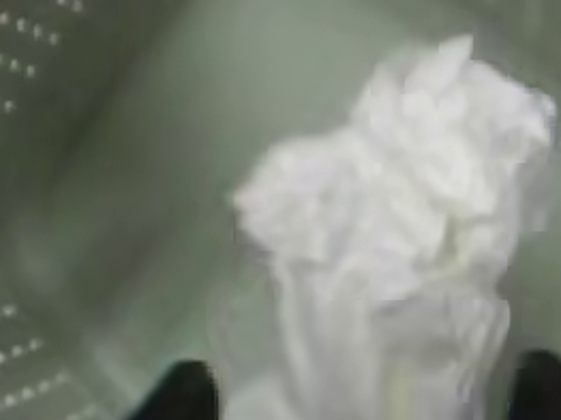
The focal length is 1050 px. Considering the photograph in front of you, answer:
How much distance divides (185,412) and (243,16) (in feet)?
0.67

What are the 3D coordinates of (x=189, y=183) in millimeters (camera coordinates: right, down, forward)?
(-25, -7, 298)

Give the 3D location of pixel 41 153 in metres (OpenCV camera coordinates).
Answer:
(-0.068, -0.016, 0.310)

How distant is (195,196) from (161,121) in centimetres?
2.4

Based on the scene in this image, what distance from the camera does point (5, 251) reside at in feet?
1.01

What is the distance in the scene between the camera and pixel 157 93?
0.30 meters

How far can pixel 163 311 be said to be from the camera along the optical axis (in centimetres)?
29.9

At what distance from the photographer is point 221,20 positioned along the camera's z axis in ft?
0.98

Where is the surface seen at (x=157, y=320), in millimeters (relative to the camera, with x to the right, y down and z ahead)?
(-34, 31, 299)

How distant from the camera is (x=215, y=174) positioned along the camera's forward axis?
0.969 feet

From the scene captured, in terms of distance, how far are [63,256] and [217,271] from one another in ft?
0.16

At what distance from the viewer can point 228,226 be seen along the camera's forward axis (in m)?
0.29

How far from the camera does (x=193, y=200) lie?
0.976ft

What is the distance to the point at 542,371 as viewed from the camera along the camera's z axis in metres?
0.11

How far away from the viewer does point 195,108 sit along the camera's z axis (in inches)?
11.75
